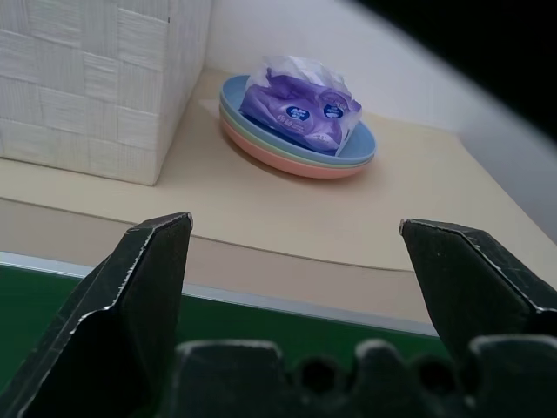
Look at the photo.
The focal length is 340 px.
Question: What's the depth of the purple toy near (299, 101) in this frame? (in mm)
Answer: 337 mm

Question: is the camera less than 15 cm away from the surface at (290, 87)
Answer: no

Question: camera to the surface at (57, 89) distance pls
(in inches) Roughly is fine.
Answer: 9 in

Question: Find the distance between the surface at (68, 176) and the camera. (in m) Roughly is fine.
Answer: 0.25 m

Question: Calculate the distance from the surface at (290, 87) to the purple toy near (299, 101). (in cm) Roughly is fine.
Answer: 2 cm

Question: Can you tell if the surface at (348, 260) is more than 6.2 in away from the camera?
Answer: yes

